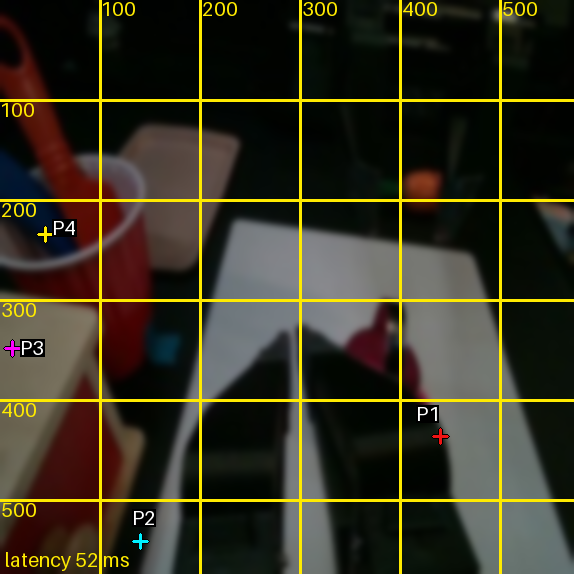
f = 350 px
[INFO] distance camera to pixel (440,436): 74 millimetres
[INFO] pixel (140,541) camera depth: 216 millimetres
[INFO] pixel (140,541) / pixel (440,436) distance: 212 millimetres
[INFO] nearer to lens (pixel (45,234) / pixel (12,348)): pixel (12,348)
